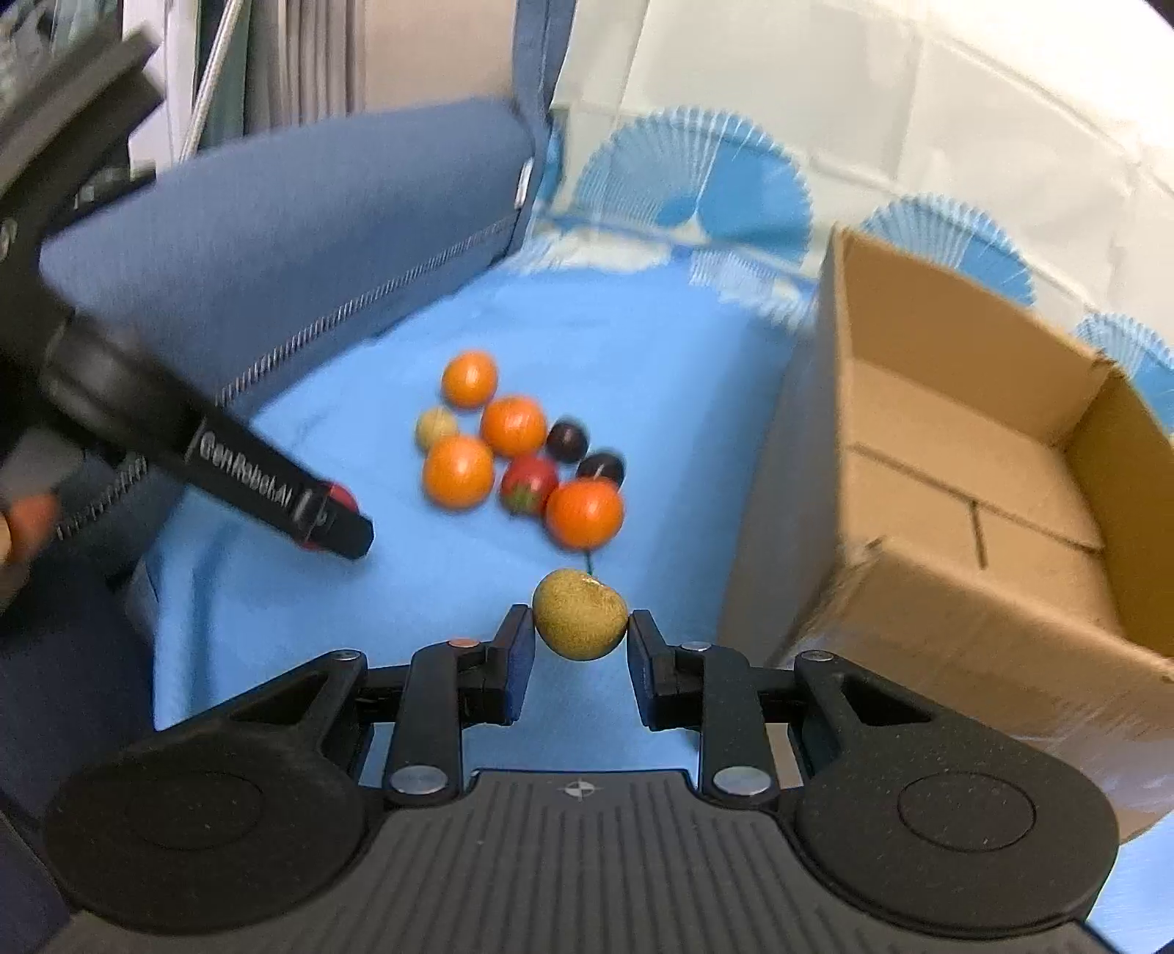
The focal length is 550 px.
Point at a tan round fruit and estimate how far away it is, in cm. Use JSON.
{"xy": [579, 615], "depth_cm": 14.0}
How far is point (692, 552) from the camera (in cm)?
29.6
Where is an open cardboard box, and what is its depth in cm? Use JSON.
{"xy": [954, 470], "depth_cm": 32.5}
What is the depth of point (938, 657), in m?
0.127
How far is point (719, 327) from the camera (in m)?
0.468
